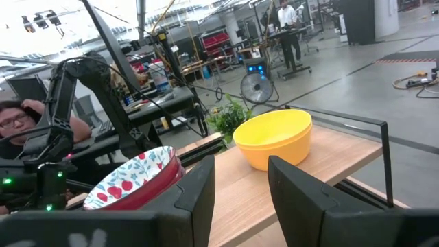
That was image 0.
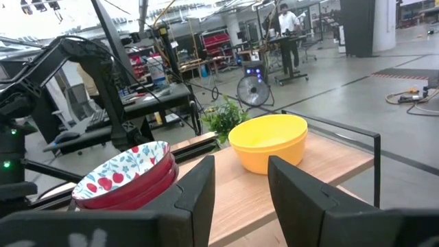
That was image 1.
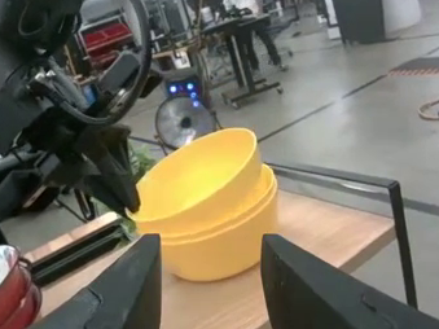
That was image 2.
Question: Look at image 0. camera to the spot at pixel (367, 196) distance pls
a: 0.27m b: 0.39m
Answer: b: 0.39m

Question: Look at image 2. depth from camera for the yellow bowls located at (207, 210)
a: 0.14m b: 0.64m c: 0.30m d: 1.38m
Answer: c: 0.30m

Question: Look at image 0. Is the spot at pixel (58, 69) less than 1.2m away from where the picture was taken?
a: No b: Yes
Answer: b: Yes

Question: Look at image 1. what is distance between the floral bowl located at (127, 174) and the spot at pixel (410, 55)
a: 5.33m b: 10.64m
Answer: a: 5.33m

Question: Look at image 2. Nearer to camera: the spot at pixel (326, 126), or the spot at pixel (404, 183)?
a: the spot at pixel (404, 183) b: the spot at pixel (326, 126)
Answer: a: the spot at pixel (404, 183)

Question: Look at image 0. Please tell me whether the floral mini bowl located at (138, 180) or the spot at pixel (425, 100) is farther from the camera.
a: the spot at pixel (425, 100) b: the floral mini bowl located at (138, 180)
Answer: a: the spot at pixel (425, 100)

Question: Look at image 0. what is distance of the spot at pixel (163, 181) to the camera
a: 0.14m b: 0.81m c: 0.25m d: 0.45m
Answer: c: 0.25m

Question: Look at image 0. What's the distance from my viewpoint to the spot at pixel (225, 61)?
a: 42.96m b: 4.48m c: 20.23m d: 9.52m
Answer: b: 4.48m

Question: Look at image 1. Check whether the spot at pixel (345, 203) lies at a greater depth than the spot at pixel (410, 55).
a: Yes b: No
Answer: b: No

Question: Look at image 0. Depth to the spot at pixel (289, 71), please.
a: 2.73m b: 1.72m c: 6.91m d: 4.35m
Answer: d: 4.35m

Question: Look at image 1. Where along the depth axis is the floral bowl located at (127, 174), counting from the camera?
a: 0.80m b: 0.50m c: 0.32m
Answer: c: 0.32m

